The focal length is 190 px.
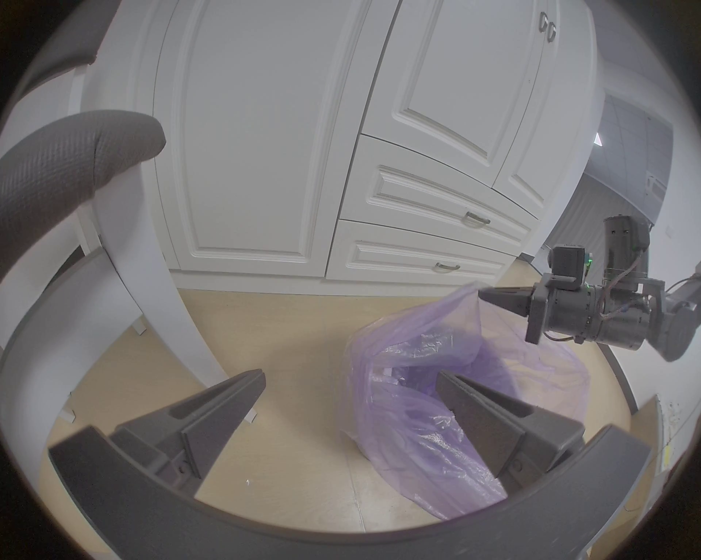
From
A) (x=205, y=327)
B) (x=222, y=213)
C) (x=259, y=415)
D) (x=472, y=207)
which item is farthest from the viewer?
(x=472, y=207)

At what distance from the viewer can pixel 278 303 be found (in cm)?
52.3

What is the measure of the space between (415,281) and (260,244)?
48.7 cm

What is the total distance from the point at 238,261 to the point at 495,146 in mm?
712

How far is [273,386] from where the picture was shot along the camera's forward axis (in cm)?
35.4

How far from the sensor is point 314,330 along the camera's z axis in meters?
0.491

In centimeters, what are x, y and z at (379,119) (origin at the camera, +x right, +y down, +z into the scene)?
(5.5, -30.1, 28.3)

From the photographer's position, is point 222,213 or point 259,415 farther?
point 222,213

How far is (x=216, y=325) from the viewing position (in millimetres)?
416

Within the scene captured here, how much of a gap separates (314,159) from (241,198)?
0.167 m

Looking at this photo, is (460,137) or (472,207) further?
(472,207)

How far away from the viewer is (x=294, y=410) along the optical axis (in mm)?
329

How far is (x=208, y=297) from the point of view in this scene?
1.527 ft

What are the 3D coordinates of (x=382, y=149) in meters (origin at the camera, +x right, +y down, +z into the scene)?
(0.062, -0.258, 0.323)

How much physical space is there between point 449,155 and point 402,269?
33.7 cm

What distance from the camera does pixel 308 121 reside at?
266 mm

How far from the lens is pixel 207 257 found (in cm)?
40.0

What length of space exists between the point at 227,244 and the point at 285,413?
394mm

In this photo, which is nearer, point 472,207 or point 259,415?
point 259,415

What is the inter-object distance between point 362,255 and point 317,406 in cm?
37.8

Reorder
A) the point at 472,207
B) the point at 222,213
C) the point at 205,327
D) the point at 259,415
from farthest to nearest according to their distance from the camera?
1. the point at 472,207
2. the point at 205,327
3. the point at 222,213
4. the point at 259,415

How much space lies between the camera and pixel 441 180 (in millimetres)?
388

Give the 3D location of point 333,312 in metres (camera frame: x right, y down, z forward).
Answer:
(-0.049, 0.093, 0.553)
